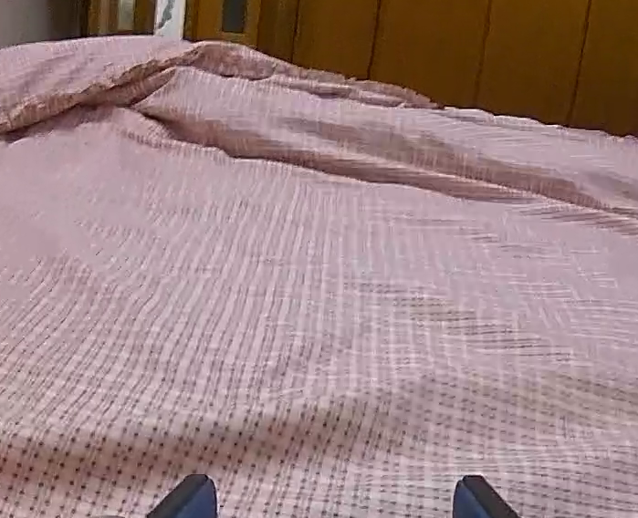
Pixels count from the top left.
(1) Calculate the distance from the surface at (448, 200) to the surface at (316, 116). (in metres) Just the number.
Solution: 0.210
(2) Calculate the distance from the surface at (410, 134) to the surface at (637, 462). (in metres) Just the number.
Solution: 0.598
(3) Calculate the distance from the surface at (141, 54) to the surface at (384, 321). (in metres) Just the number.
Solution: 0.638
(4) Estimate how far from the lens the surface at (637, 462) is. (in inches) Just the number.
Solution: 13.8
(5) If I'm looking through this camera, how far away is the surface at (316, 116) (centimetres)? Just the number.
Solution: 87.6
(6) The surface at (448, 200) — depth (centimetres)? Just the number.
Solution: 79.3
